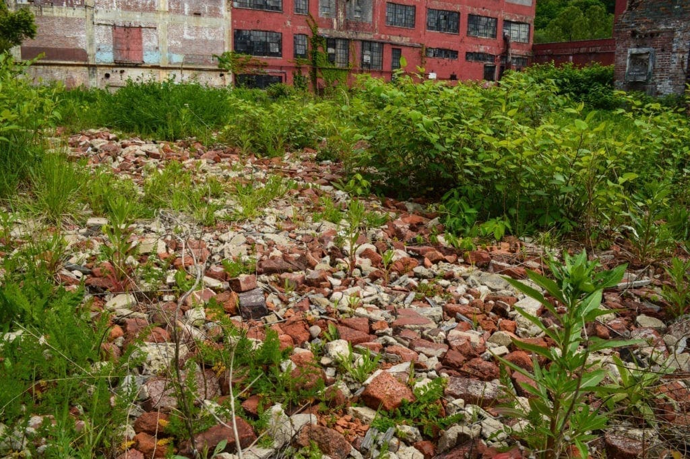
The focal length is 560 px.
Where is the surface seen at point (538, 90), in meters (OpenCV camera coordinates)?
(1.88, -1.35, 5.48)

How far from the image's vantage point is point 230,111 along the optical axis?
27.4 feet

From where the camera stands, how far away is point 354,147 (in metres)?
6.78

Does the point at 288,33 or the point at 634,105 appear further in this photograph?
the point at 288,33

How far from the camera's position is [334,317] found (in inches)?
121

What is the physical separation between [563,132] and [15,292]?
4.08 meters

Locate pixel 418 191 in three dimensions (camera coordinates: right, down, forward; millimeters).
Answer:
(723, -380, 5559)

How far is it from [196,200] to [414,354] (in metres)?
2.54

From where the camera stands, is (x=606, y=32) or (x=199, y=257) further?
(x=606, y=32)

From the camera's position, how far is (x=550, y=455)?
1.92m

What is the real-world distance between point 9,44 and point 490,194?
16.8 metres

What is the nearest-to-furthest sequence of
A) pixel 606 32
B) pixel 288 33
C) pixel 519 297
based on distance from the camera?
pixel 519 297, pixel 288 33, pixel 606 32

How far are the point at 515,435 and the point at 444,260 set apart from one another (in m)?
2.02

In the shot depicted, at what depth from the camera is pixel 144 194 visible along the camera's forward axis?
4902 mm

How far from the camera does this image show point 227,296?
3.14 meters

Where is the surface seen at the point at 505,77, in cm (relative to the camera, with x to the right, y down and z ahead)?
(169, -159, 591)

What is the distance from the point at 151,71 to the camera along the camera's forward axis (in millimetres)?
23688

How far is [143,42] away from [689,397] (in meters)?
24.7

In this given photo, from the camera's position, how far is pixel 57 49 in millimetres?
22109

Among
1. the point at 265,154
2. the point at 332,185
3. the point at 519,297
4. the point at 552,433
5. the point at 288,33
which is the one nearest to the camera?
the point at 552,433

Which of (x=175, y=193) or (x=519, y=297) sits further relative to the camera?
(x=175, y=193)

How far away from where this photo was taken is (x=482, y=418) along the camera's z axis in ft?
7.44

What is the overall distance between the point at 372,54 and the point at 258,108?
23485 millimetres
